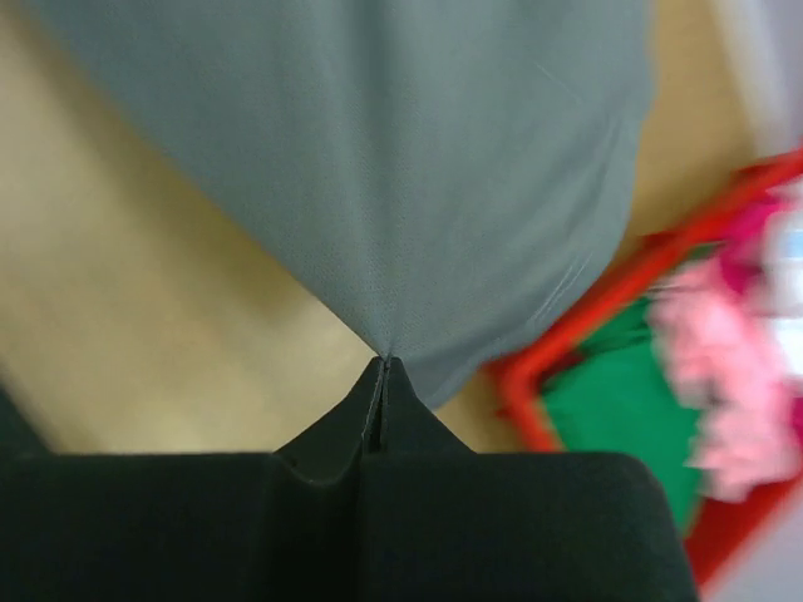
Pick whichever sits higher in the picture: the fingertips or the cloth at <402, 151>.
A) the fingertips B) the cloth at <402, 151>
B)

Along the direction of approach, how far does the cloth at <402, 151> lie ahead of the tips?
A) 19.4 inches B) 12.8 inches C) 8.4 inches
C)

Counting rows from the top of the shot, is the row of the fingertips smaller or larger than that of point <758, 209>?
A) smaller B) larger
B)

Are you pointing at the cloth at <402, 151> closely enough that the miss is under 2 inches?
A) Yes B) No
B)

